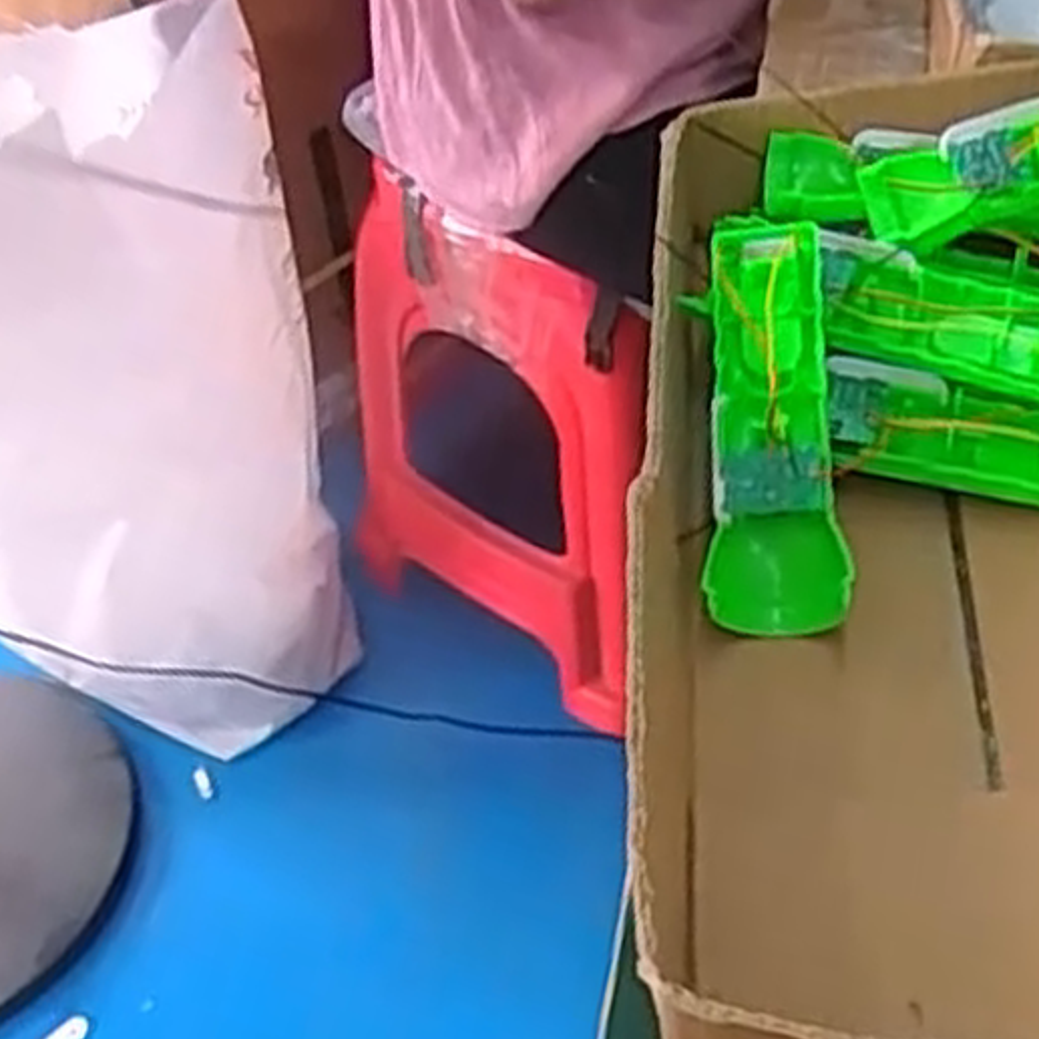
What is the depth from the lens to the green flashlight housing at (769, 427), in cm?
58.2
